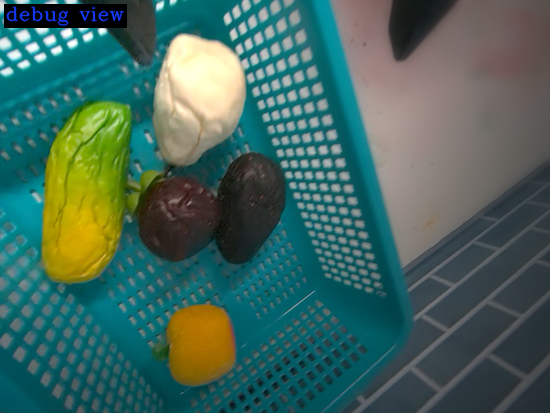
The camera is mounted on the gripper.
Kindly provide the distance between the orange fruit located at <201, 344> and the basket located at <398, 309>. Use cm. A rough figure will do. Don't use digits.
eighteen centimetres
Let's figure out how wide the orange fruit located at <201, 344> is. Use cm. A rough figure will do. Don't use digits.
five centimetres
